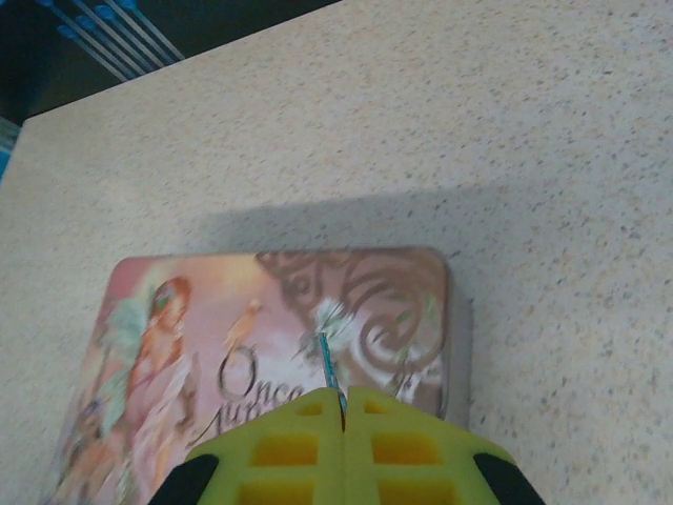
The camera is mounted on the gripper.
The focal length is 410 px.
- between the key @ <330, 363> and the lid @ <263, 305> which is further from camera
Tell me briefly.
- It would be the lid.
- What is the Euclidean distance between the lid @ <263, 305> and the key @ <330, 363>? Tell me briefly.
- That's roughly 0.05 m.
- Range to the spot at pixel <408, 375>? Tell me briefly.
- Around 0.18 m.
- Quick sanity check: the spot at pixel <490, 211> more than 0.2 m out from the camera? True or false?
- True.
